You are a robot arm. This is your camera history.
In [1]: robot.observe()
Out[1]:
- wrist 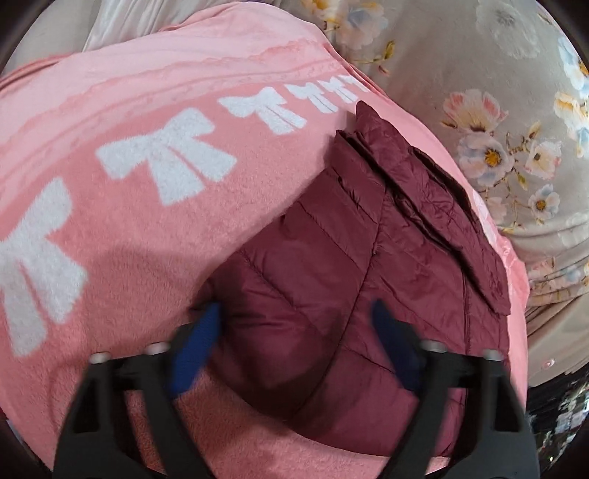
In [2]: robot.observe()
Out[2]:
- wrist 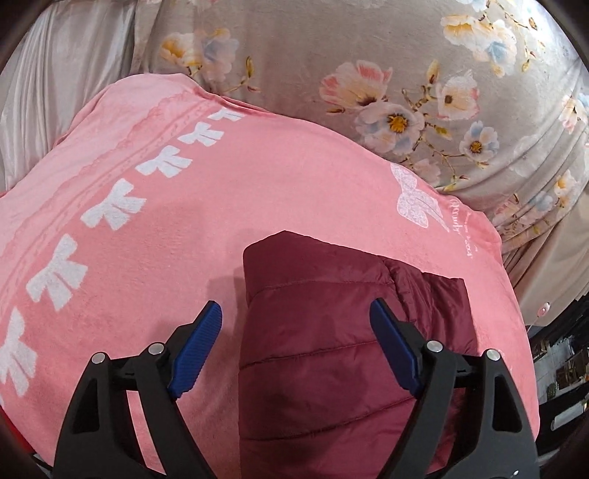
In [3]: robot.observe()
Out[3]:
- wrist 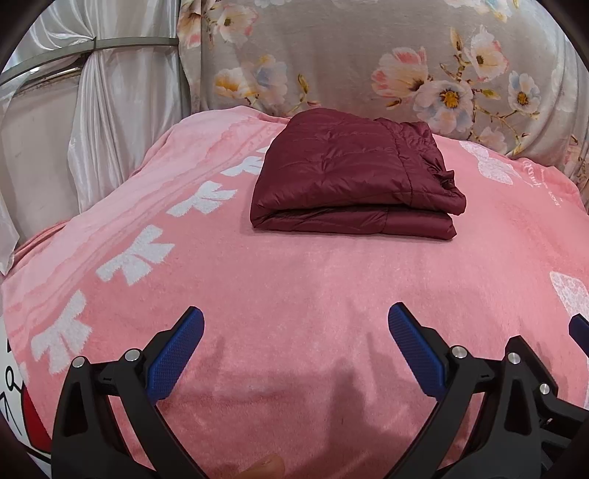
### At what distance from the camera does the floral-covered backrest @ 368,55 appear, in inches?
Estimated at 18.2 inches.

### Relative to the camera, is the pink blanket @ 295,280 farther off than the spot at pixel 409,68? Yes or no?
no

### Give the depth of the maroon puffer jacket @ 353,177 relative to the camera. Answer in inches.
It's 8.4 inches away.

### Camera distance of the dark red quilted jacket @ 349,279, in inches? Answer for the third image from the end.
Roughly 6.2 inches.

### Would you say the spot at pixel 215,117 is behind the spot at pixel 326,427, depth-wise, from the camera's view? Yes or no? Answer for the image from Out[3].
yes

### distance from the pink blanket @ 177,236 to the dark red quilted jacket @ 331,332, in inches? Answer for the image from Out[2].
Around 9.7 inches.

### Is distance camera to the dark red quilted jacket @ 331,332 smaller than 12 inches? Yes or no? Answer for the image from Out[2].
yes

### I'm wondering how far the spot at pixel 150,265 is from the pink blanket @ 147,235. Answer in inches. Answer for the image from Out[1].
Approximately 0.8 inches.

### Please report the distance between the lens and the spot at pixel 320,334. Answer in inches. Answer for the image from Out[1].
4.6 inches.

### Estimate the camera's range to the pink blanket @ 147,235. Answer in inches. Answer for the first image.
It's roughly 4.5 inches from the lens.

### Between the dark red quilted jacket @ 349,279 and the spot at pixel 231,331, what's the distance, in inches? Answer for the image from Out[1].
Best guess: 3.5 inches.

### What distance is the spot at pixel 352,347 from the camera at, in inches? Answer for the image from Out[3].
Approximately 5.5 inches.

